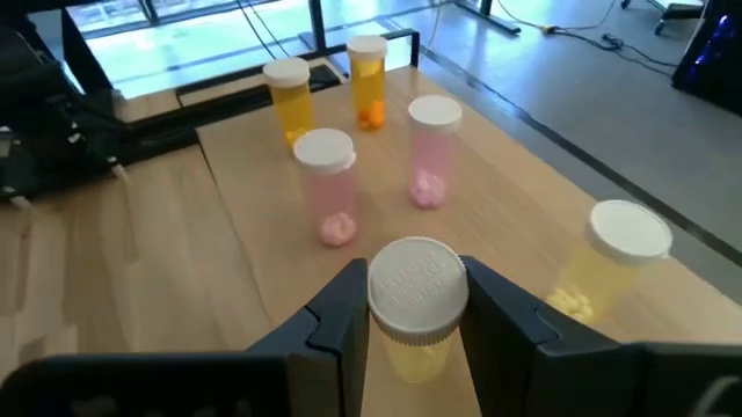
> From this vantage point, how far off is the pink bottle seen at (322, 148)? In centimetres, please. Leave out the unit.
16.8
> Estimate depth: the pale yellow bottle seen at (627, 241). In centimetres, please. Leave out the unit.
12.8
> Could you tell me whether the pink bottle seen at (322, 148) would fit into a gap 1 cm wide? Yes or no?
no
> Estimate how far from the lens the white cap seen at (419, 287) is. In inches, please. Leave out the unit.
3.5
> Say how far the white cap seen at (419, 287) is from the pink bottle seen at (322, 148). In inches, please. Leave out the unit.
3.8
